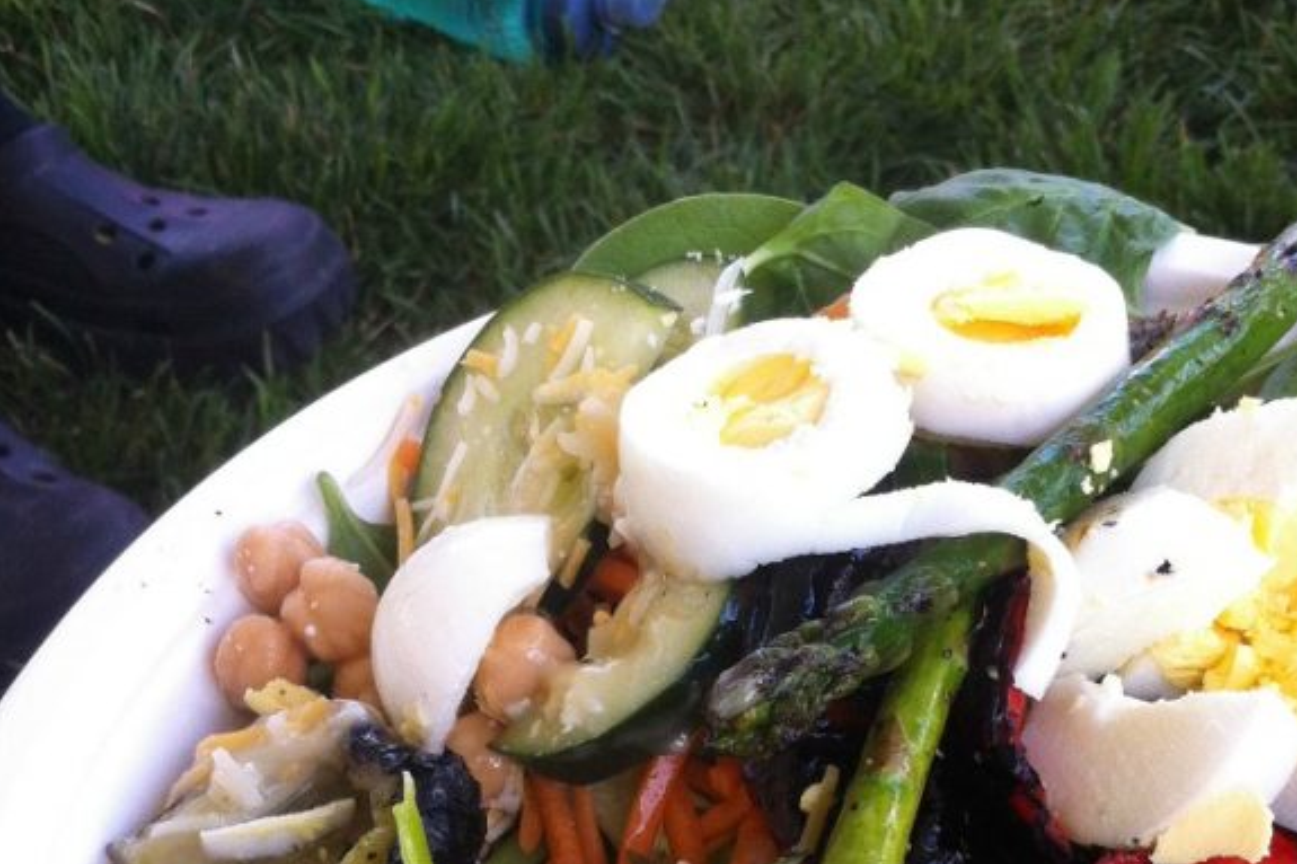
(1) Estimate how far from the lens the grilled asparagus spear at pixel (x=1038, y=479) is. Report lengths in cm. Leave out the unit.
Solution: 41.6
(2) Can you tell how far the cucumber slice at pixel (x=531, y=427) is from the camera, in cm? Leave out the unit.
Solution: 43.8
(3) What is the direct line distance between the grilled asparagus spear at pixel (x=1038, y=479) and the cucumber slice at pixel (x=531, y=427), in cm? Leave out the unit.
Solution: 7.7
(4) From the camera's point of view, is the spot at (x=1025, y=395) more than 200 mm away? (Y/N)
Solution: Y.
